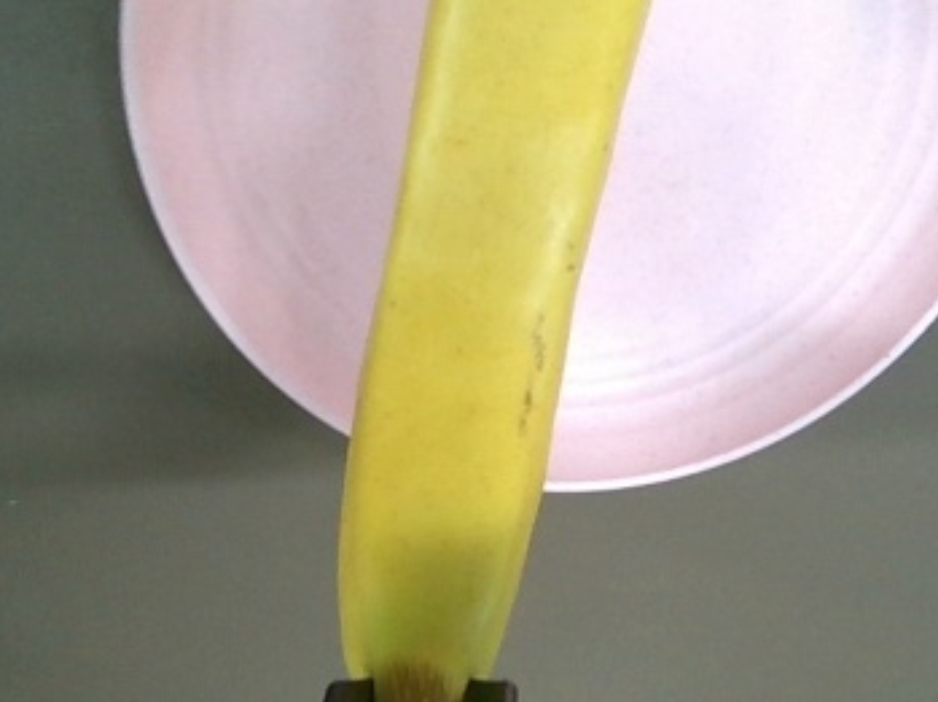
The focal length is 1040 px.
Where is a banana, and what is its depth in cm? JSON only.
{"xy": [512, 151], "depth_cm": 16.1}
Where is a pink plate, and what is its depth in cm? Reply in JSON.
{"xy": [834, 127], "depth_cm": 23.9}
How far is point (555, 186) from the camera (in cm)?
16.2
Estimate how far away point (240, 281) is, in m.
0.244
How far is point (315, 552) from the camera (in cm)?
30.2
